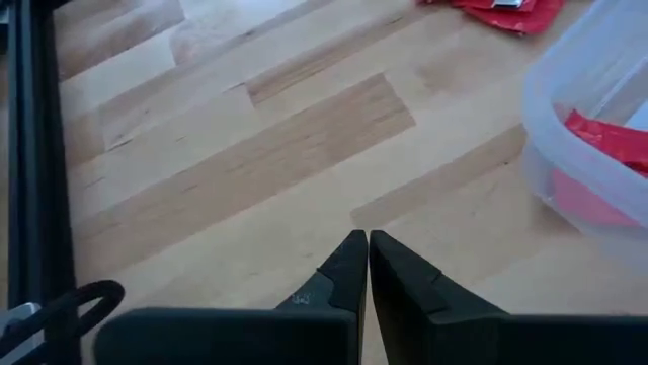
true distance point (246, 273) to point (174, 221) (cm): 5.9
point (268, 74)/point (312, 287) closer to camera: point (312, 287)
distance from camera to point (174, 221) (cm): 19.8
camera-to-point (130, 307) distance (cm): 18.2
farther item, point (246, 273) vs point (69, 192): point (69, 192)
point-to-point distance point (69, 192)–point (130, 307) (cm): 10.0
